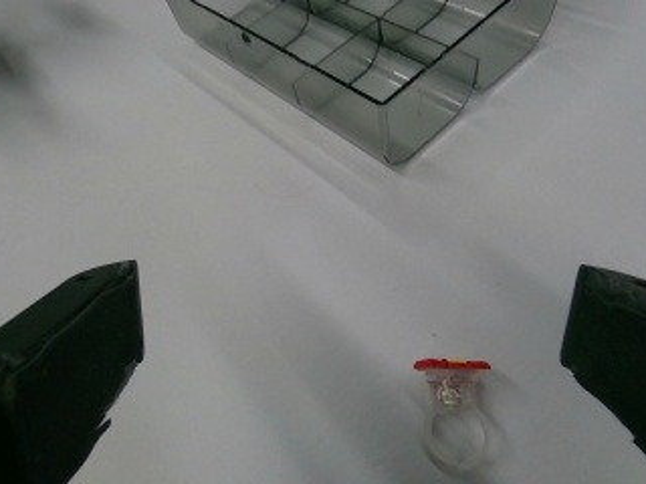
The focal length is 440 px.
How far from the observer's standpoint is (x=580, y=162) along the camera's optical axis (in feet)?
0.625

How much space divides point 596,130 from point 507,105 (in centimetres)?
3.9

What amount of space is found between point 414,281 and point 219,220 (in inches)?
3.82

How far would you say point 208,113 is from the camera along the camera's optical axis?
25.4 centimetres

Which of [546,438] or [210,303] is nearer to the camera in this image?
[546,438]

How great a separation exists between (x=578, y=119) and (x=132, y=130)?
9.36 inches

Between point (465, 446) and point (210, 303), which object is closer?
point (465, 446)

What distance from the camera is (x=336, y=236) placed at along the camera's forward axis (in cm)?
19.4

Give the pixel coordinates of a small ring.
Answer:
(449, 404)

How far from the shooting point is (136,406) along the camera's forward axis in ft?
0.561

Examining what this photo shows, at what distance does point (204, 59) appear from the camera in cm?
28.3

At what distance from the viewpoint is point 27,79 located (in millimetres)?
314

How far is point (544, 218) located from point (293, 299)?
106mm

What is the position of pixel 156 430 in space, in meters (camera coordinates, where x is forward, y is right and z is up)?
(0.165, -0.064, -0.072)

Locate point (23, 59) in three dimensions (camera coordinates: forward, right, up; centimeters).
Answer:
(33.0, -23.3, 14.2)

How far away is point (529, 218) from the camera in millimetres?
180

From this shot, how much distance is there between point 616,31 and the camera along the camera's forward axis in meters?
0.226

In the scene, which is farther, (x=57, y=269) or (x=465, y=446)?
(x=57, y=269)
